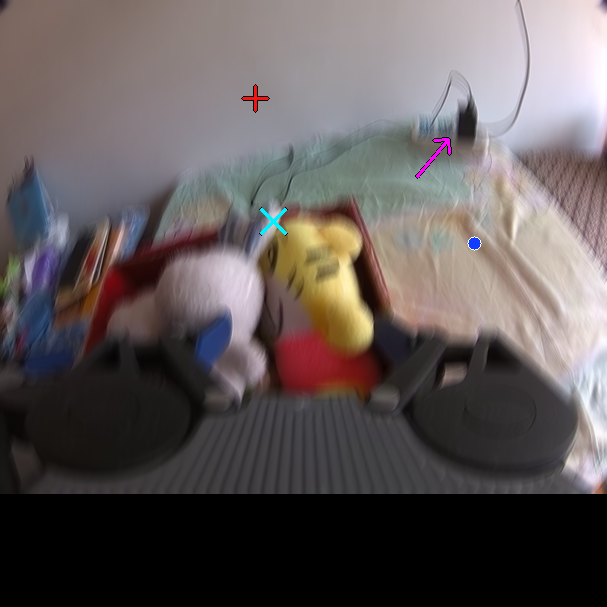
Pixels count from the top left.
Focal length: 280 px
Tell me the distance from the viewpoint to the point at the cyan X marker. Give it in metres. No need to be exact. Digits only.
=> 0.21
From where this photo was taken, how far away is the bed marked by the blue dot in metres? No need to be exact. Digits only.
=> 0.35
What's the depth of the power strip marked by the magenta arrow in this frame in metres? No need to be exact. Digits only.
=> 0.48
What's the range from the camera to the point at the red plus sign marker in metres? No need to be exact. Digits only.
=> 0.54
